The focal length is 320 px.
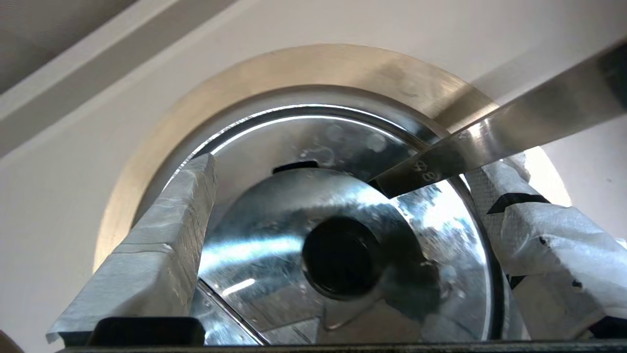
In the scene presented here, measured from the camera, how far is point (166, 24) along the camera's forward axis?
210 millimetres

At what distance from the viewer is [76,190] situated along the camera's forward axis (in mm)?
235

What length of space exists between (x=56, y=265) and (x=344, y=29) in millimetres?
269

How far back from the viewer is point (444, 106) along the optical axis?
0.599 feet

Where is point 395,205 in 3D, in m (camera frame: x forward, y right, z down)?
(0.168, 0.043, 0.015)

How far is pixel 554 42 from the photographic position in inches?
7.14

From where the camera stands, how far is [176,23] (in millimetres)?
212

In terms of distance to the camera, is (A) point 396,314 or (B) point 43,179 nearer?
(A) point 396,314

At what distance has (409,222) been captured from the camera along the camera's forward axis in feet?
0.552

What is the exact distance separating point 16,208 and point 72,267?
0.069 metres

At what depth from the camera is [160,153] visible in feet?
0.703

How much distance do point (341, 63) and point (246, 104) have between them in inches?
2.56

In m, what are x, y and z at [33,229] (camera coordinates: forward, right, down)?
(0.240, -0.217, 0.040)

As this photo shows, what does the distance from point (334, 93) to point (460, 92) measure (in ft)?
0.239

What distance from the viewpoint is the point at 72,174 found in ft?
0.774

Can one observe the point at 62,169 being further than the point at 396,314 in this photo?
Yes

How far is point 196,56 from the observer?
22.0 centimetres

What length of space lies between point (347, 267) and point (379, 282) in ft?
0.063

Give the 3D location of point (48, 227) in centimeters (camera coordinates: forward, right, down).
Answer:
(23.8, -20.3, 3.8)

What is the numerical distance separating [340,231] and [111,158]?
0.178m
